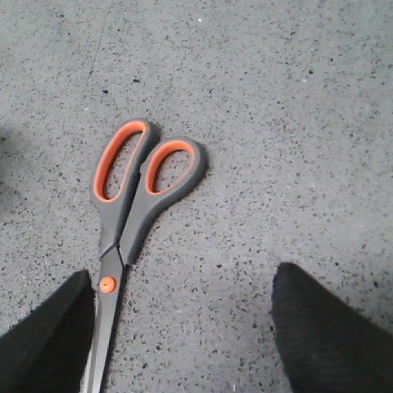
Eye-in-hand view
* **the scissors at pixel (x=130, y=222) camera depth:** 258 mm
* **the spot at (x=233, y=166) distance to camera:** 270 mm
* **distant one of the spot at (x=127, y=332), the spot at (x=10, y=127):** the spot at (x=10, y=127)
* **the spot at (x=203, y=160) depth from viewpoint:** 271 mm
